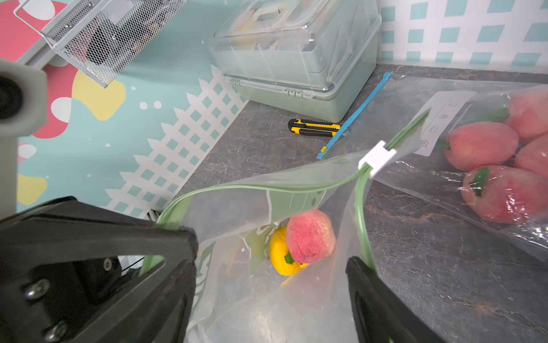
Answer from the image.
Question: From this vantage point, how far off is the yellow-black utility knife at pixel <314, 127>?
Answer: 19 in

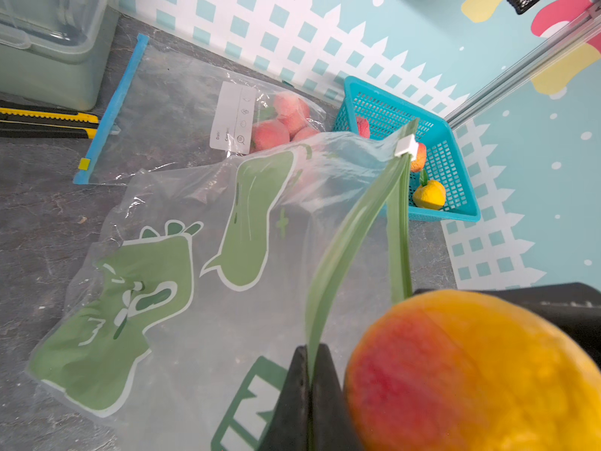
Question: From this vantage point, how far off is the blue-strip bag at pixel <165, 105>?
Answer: 15 in

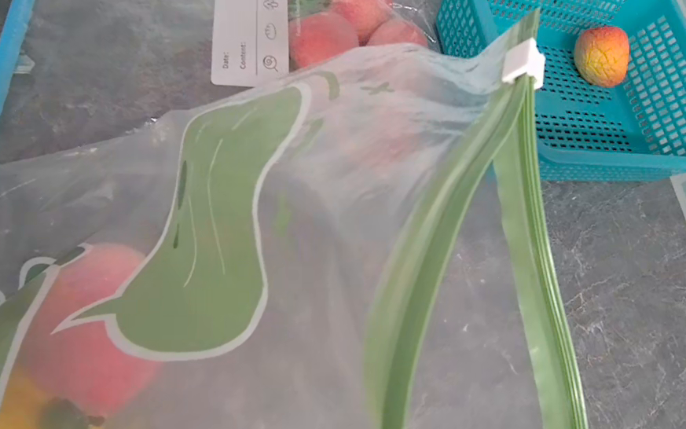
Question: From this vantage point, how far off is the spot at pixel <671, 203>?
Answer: 25 in

